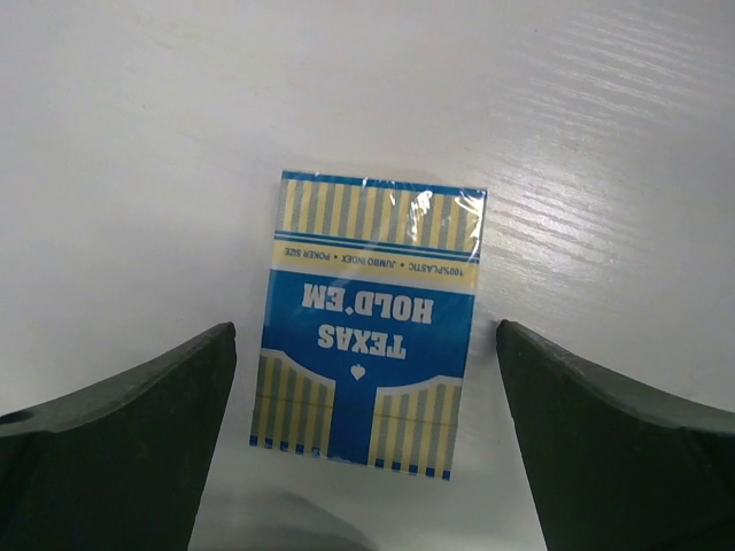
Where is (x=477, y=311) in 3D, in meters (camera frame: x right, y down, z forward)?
(0.036, 0.011, 0.153)

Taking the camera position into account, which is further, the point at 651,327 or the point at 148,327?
the point at 148,327

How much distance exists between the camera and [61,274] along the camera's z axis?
17.5 cm

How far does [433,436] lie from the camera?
136mm

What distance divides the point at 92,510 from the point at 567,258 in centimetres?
14.2

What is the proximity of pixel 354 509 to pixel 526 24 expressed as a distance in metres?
0.179

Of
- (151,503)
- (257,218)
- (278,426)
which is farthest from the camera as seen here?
(257,218)

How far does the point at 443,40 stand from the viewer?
0.155 meters

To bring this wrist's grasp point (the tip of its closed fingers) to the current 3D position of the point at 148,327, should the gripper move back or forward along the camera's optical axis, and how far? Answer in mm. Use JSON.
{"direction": "forward", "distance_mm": 20}

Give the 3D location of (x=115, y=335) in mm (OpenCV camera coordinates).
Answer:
(-98, 22, 171)

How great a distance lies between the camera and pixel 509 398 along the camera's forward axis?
0.135 meters

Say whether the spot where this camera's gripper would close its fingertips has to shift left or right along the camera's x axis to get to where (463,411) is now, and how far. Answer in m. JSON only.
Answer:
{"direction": "right", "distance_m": 0.033}

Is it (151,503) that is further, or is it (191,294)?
(191,294)

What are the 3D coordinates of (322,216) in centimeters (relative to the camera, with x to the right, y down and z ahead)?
(-1.5, -1.9, 14.0)

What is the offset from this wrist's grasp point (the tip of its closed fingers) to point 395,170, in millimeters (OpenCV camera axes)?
(10, -56, 8)

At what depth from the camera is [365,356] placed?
0.454 ft

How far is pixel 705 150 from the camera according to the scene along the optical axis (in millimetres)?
144

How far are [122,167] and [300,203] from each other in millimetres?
82

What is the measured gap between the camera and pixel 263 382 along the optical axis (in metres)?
0.143

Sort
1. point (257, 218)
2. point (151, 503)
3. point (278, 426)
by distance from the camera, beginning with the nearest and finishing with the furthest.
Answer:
point (151, 503)
point (278, 426)
point (257, 218)

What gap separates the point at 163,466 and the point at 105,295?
4.00 inches

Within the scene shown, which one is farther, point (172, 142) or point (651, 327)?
point (172, 142)

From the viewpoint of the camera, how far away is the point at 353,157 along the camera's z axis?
159 millimetres

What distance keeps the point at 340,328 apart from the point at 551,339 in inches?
2.80

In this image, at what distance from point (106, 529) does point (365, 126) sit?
5.29 inches

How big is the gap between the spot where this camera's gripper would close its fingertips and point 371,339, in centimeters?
1.2

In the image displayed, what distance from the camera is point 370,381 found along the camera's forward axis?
0.138m
